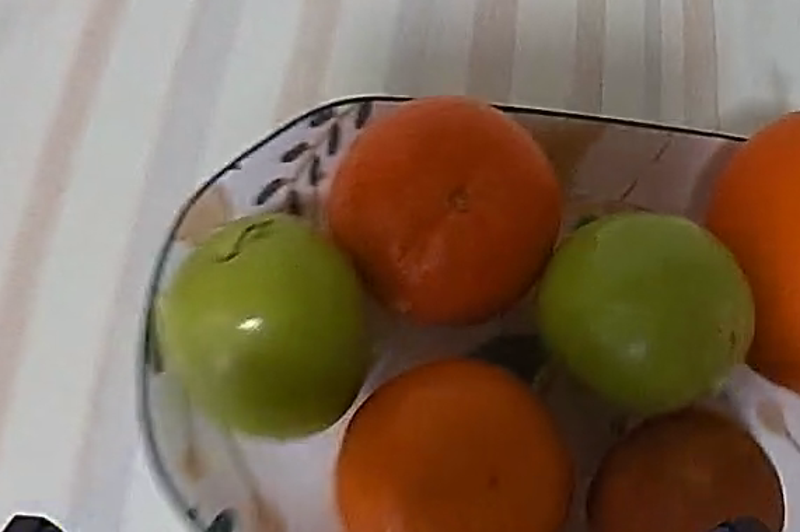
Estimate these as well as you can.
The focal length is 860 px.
so where's the green apple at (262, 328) relative to the camera? x, y, z please, in millimetres, axes x right, y forward, z up.
Answer: (-28, 206, -10)
